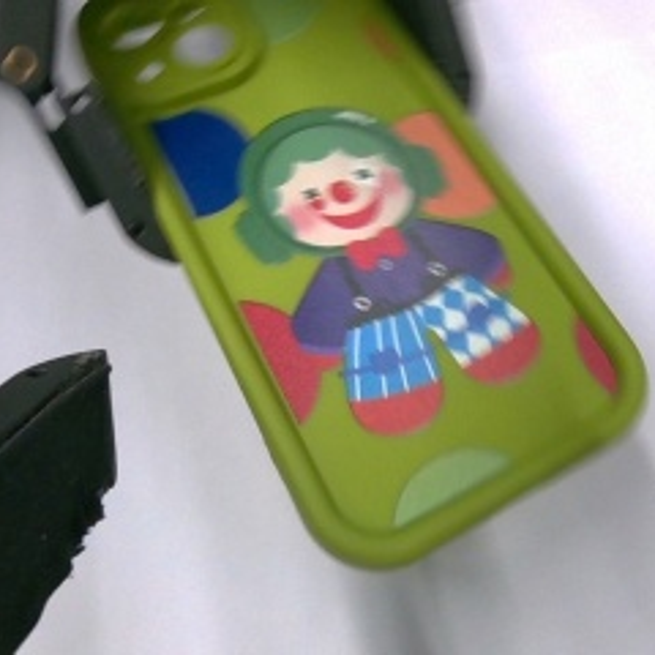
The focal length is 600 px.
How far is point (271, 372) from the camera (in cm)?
11.6
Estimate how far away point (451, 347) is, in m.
0.119
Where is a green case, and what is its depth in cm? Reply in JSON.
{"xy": [432, 350], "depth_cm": 11.9}
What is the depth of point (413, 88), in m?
0.143
